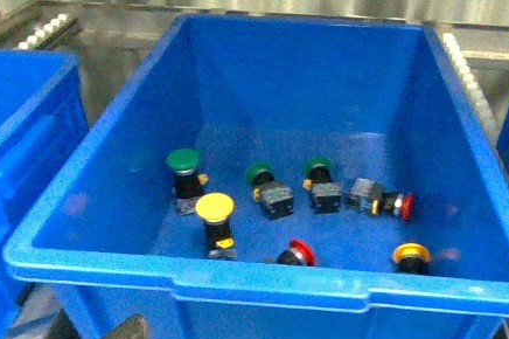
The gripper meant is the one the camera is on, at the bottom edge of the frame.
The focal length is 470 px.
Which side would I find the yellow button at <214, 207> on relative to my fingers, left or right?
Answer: left
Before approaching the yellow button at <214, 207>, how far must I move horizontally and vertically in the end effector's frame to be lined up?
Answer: left by 97 mm and down by 169 mm
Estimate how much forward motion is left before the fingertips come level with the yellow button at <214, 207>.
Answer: about 391 mm
